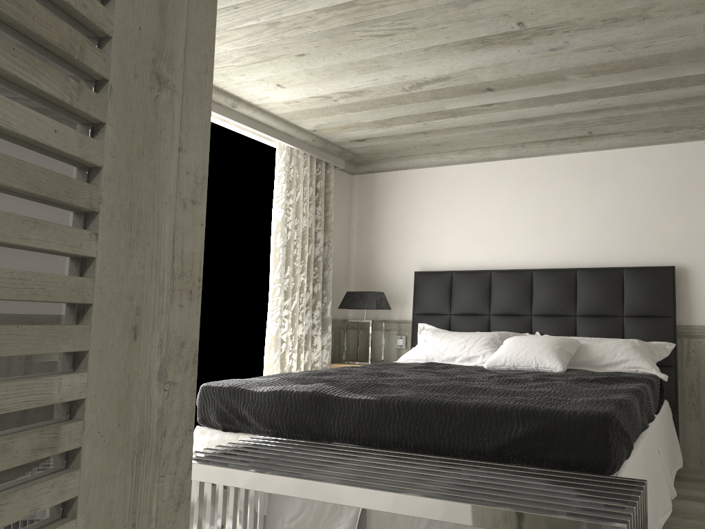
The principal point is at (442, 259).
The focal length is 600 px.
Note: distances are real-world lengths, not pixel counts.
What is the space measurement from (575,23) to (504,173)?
250cm

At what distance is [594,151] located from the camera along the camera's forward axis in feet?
17.8

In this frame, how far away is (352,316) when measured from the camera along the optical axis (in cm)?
631

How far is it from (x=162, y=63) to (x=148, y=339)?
0.47 metres

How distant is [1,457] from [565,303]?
4850 millimetres

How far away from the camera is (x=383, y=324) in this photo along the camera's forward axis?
5899 millimetres

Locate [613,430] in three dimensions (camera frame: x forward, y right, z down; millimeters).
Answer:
(2393, 680, 677)

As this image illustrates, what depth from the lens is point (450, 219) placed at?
596 cm

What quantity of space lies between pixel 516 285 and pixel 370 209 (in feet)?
6.08

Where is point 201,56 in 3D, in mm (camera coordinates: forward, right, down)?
(1165, -467, -393)

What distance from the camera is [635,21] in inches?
130

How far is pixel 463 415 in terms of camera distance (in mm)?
2635

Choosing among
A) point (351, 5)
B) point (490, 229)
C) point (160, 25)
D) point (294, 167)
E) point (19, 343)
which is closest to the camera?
point (19, 343)

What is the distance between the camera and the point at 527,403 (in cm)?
262

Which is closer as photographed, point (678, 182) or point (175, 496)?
point (175, 496)

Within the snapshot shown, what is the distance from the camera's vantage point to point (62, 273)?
0.82m

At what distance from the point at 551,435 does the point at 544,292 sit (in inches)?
117

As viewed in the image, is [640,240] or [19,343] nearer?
[19,343]

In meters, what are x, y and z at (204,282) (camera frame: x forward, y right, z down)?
(4.70, -1.86, 0.18)

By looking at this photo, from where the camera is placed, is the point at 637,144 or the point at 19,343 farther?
the point at 637,144

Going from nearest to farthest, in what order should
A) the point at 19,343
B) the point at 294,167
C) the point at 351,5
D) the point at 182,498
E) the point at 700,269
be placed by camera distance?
the point at 19,343
the point at 182,498
the point at 351,5
the point at 700,269
the point at 294,167

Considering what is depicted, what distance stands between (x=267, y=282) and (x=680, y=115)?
3.75 meters

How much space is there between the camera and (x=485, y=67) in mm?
3919
